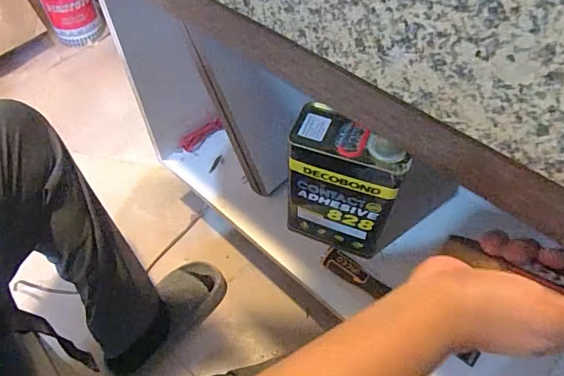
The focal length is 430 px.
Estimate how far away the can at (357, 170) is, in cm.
69.1
